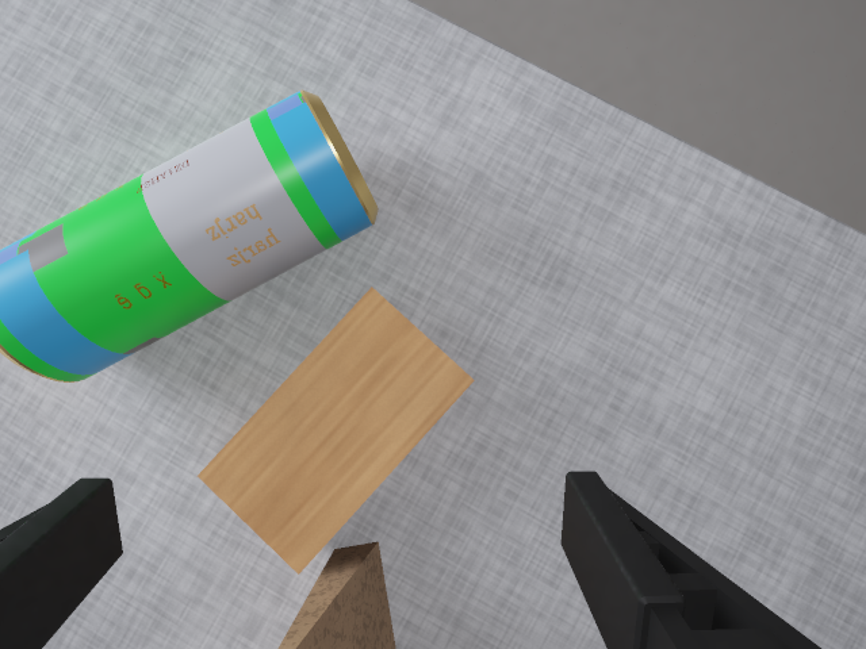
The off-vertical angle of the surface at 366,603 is 10 deg.
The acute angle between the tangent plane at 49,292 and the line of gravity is 79 deg.
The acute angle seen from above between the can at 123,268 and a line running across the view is 28 deg.
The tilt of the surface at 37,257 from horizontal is 16 deg.
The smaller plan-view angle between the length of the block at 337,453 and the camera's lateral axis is 48 deg.
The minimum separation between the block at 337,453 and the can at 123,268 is 2 cm.
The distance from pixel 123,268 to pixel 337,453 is 9 cm.
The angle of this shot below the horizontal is 86 deg.
